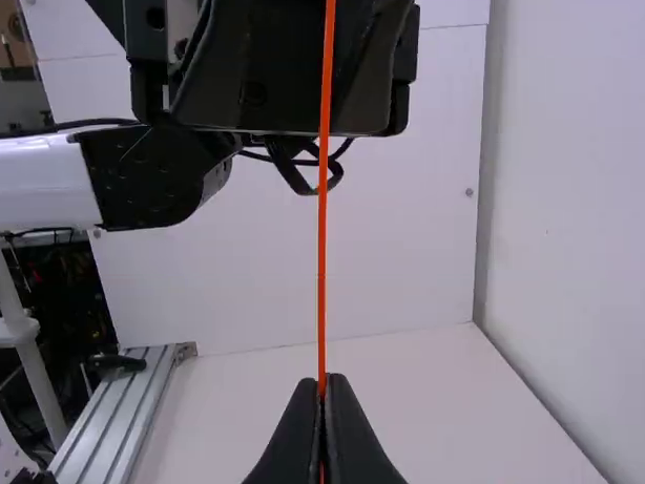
> Report the depth difference of the point at (229,247) with respect to the point at (307,433). I need it in cm.
73.9
> I'd like to know the distance between the point at (490,235) and the point at (229,247). I need it in cm.
53.4
> How far away from the viewer does the point at (1,335) sit, in cm?
96.8
> Give the depth of the point at (438,229) relative to the camera. I need it in cm.
84.8
> The point at (165,332): less than 40 cm from camera?
No.
> The point at (490,235) — depth, in cm?
85.9
> Calculate the distance from the point at (438,88) to the point at (1,335). I need it in cm.
112.1
> Would the point at (438,88) be more than 100 cm from the camera in this shot?
No.
